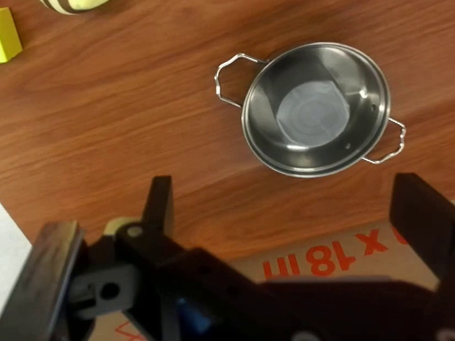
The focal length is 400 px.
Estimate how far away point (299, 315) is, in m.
0.076
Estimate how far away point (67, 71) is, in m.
0.302
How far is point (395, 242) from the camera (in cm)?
35.7
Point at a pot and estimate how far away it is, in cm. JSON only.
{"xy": [315, 107], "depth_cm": 24.7}
